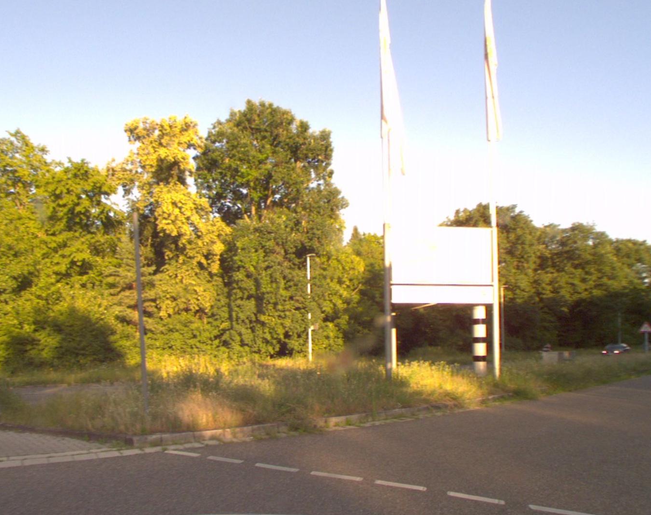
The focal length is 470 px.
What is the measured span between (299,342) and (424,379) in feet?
80.6

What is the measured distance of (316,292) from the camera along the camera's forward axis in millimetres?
37458

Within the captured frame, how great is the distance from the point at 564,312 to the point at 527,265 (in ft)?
31.4

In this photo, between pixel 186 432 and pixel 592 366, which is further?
pixel 592 366

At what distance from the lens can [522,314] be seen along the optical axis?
2670 inches

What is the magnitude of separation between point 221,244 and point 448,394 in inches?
1144

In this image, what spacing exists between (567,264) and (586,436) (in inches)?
3053

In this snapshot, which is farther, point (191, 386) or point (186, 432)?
point (191, 386)

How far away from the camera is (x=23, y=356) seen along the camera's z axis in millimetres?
23682

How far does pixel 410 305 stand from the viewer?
1620 cm

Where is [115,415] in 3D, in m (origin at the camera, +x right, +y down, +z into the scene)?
(-3.19, 2.35, 6.45)

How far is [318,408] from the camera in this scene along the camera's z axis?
28.6ft

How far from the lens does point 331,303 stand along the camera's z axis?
4421 centimetres

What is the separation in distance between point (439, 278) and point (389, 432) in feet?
23.1

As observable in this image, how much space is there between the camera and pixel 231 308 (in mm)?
33192

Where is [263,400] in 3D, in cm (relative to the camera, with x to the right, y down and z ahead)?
(-110, 246, 795)

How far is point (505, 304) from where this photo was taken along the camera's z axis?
69.0 m

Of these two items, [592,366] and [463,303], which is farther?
[592,366]

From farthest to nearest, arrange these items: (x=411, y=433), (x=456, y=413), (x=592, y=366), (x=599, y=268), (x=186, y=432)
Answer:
1. (x=599, y=268)
2. (x=592, y=366)
3. (x=456, y=413)
4. (x=411, y=433)
5. (x=186, y=432)

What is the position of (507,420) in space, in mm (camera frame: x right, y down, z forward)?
(3282, 3027, 9276)

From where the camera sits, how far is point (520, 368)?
17352mm

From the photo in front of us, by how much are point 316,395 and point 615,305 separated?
7709 centimetres

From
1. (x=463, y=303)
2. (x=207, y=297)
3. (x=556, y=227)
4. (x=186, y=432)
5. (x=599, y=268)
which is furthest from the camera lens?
(x=556, y=227)
